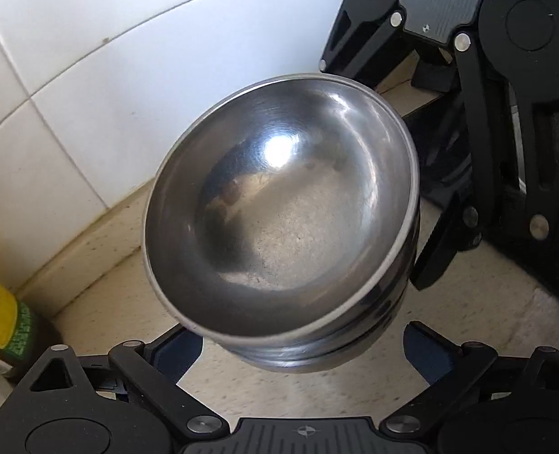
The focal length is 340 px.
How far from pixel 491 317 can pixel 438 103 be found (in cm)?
23.3

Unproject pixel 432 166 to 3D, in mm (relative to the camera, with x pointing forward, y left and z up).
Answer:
(249, -123, 50)

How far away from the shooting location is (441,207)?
22.1 cm

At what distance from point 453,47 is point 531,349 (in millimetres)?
162

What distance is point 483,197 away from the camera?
88 millimetres

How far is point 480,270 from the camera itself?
0.185m

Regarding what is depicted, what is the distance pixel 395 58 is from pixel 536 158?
0.287 ft

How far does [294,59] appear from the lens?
29.1 centimetres

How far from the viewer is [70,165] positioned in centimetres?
23.2

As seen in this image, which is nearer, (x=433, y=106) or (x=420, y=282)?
(x=420, y=282)

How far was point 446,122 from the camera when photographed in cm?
28.1

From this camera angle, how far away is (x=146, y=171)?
0.276 metres

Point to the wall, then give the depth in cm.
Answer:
(81, 55), 19.2 cm

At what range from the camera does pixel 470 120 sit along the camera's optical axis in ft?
0.287

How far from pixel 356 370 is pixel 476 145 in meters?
0.136

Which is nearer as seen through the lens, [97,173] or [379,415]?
[379,415]

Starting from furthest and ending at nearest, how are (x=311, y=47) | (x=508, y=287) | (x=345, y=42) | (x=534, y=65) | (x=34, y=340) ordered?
(x=311, y=47) > (x=34, y=340) > (x=508, y=287) > (x=345, y=42) > (x=534, y=65)

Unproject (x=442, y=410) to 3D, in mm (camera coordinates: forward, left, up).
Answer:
(59, -35, -40)
